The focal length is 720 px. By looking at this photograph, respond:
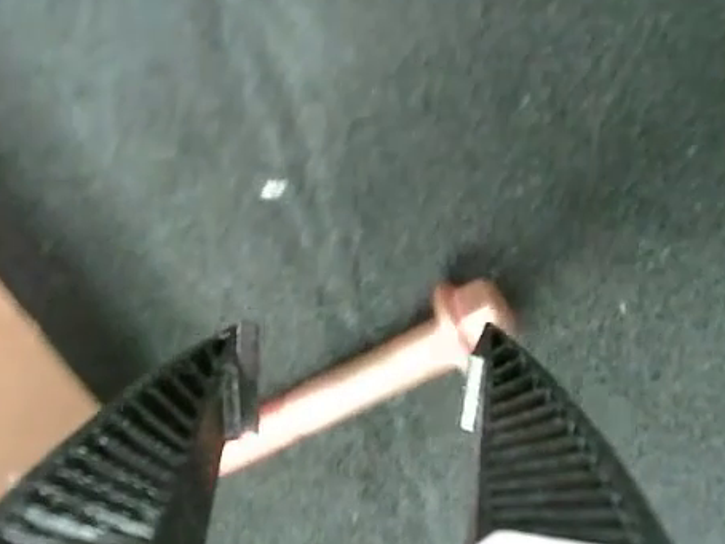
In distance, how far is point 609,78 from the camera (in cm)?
12.7

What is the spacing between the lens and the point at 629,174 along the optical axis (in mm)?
136

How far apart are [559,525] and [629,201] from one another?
71 millimetres

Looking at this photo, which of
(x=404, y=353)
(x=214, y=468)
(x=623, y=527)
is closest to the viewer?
(x=623, y=527)

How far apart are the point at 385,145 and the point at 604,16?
0.138 ft

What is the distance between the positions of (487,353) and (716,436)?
0.225 ft

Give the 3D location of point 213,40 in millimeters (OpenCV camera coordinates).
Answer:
(-26, -41, 124)

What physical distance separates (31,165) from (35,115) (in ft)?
0.034

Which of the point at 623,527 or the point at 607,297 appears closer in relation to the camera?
the point at 623,527

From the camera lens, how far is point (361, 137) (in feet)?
0.436

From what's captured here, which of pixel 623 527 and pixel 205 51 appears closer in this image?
pixel 623 527

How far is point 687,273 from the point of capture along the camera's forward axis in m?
0.144

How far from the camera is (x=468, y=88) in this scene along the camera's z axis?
128 millimetres

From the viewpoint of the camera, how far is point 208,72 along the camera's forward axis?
0.127 metres

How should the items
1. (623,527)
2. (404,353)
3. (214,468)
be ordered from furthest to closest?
1. (404,353)
2. (214,468)
3. (623,527)

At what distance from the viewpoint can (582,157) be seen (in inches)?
5.27

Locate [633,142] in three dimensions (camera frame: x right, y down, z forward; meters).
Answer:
(0.048, -0.023, 0.133)

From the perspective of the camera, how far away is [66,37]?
4.89 inches

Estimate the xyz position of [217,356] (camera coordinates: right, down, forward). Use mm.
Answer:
(-24, 14, 121)

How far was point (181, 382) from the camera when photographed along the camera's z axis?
0.114 m

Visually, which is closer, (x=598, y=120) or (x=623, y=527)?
(x=623, y=527)

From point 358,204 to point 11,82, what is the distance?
0.222 feet

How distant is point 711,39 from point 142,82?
0.321ft
